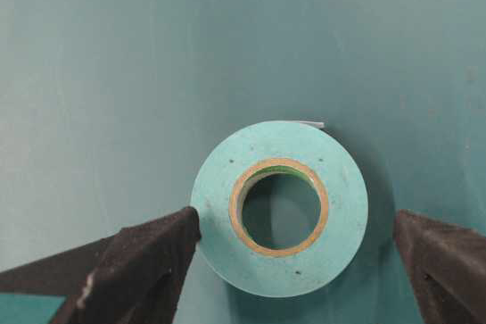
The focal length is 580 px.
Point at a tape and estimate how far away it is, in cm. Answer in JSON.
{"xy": [266, 149], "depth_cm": 17.6}
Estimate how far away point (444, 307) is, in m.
0.128
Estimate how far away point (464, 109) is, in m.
0.184
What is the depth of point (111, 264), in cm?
10.5
